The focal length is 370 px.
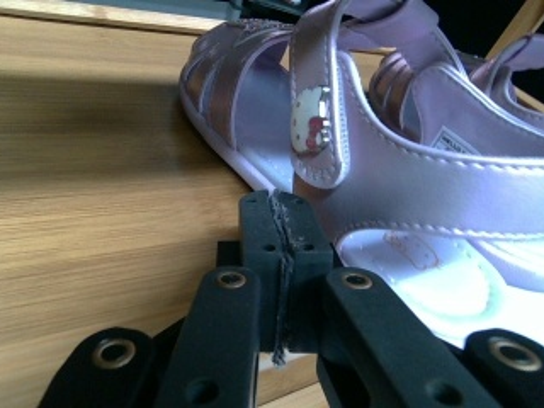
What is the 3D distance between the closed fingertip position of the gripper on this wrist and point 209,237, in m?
0.02

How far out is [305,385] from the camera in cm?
27.2

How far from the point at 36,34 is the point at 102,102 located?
0.219 feet

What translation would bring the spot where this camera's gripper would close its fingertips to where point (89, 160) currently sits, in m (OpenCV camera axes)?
(-0.067, -0.023, 0.016)

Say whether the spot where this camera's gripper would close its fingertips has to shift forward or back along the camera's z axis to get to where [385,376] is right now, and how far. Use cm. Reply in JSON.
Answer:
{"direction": "back", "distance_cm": 6.1}

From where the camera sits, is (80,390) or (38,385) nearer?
(80,390)

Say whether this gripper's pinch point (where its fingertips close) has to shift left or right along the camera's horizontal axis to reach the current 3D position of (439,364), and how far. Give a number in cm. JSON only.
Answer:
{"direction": "right", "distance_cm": 2.4}

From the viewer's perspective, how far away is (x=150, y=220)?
12.0 cm

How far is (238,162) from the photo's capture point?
0.14m

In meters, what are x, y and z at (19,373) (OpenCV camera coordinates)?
(-0.056, 0.037, 0.076)

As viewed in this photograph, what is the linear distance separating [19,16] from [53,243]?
15.9cm

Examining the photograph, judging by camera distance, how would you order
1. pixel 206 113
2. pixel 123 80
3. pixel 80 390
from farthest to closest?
1. pixel 123 80
2. pixel 206 113
3. pixel 80 390

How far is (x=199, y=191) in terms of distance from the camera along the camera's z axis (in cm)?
13.8

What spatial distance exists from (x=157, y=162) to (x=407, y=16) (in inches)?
3.87

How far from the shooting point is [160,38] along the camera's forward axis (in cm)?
22.0

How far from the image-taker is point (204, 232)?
124 millimetres

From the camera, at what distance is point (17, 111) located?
136 mm

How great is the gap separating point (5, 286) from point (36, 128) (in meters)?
0.07

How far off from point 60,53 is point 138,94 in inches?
1.86

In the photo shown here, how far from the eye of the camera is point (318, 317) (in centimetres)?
8.2

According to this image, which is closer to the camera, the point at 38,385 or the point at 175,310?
the point at 38,385

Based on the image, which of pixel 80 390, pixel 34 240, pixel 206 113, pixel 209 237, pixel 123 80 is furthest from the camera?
pixel 123 80

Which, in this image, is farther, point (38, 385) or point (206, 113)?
point (206, 113)

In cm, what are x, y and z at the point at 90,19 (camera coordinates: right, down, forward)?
(-10.5, -10.7, 20.5)

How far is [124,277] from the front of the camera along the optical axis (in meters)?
0.10

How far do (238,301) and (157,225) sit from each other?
0.07 metres

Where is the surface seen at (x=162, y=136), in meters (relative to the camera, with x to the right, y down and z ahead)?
(-0.047, -0.029, 0.155)
